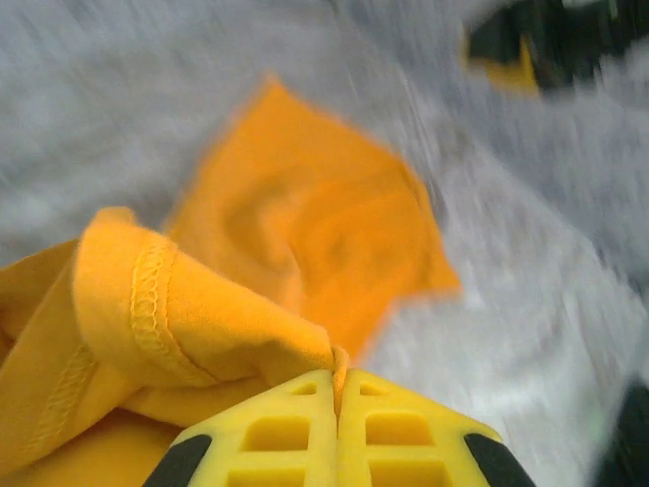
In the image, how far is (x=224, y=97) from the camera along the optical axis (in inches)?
19.07

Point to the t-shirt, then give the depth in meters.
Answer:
[325, 233], 0.430 meters

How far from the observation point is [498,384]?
426 mm

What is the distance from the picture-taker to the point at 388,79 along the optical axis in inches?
24.09

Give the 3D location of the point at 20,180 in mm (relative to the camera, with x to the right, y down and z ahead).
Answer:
(-281, -58, 358)

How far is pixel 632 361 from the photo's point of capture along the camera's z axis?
50.8 centimetres

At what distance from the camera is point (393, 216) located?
477 millimetres

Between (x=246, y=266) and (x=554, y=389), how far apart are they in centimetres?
36.9

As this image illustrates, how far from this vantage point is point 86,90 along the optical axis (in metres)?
0.425

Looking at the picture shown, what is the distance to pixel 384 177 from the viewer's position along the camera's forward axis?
50.5cm

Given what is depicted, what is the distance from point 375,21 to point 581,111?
0.375 m

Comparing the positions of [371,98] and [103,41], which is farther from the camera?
[371,98]

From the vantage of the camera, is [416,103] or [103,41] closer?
[103,41]

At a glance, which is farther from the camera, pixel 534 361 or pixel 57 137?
pixel 534 361

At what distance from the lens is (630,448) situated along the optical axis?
429 mm

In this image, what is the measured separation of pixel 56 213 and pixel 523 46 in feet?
1.430

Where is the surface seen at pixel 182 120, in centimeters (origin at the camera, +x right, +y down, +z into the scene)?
(-16.7, -14.0, 44.8)

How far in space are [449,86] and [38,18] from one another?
580 mm
